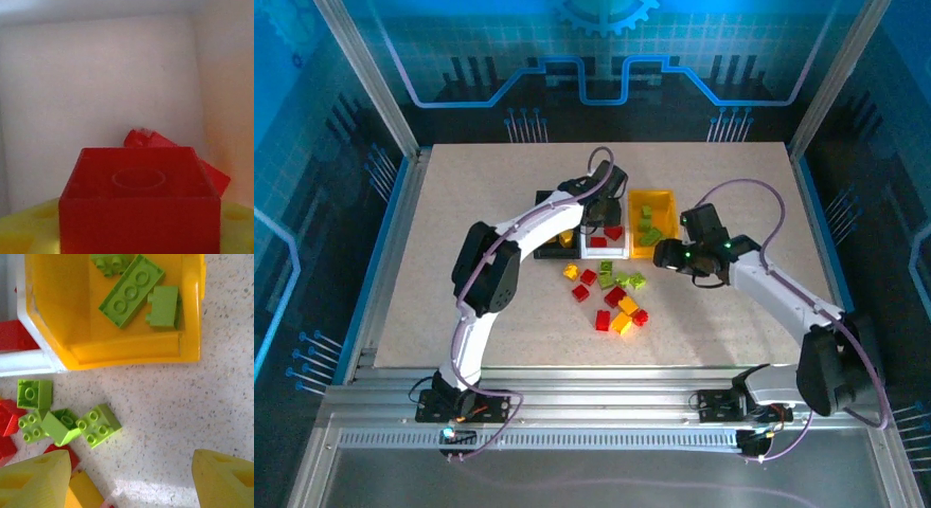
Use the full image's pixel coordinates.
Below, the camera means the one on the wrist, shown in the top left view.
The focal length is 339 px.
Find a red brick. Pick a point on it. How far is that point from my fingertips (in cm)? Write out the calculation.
Where the fingertips would meet: at (140, 214), depth ≈ 9.3 cm
Red brick: at (139, 221), depth ≈ 6.8 cm
Forward = object depth - fingertip depth = 6.8 - 9.3 = -2.5 cm
Right of the fingertips ≈ -0.1 cm
Down from the fingertips ≈ -0.8 cm
Straight-line distance = sqrt(forward^2 + right^2 + down^2) = sqrt((-2.5)^2 + (-0.1)^2 + (-0.8)^2) = 2.6 cm
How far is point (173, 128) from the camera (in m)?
0.170
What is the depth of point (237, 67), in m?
0.130
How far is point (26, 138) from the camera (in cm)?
16.0
